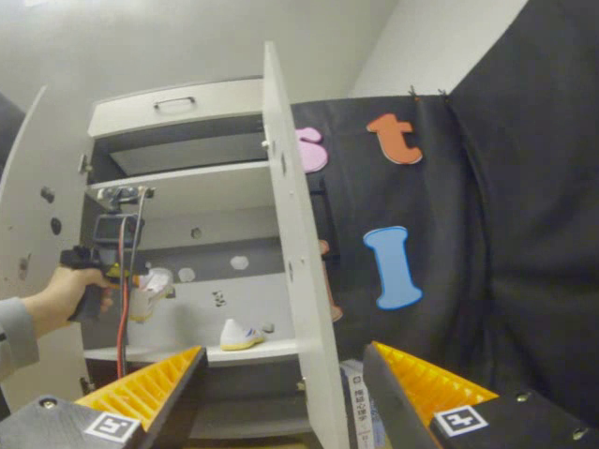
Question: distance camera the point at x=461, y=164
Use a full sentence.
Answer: From the lens, the point at x=461, y=164 is about 108.2 cm away.

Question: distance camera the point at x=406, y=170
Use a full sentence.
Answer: From the lens, the point at x=406, y=170 is about 110.2 cm away.

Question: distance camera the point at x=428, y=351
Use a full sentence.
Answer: From the lens, the point at x=428, y=351 is about 90.0 cm away.

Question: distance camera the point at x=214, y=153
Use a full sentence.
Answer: From the lens, the point at x=214, y=153 is about 87.3 cm away.

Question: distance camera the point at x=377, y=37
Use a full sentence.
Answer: From the lens, the point at x=377, y=37 is about 187.1 cm away.

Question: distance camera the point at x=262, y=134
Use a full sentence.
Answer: From the lens, the point at x=262, y=134 is about 82.5 cm away.

